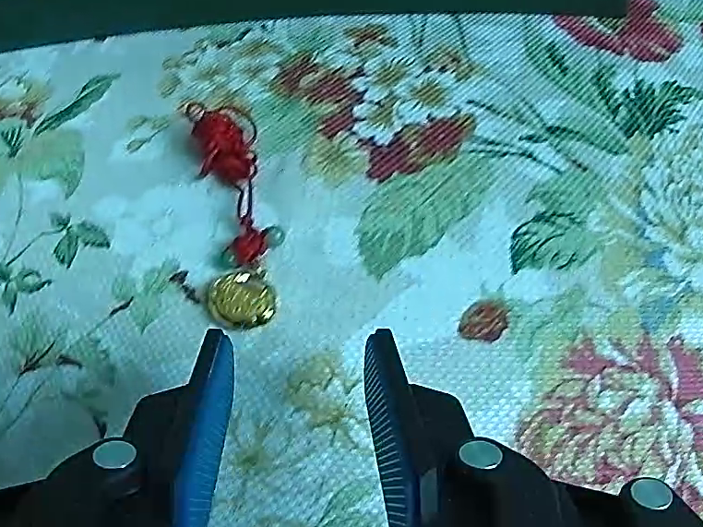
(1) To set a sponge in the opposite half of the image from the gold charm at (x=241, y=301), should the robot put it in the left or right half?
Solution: right
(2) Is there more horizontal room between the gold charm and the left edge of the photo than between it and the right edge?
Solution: no
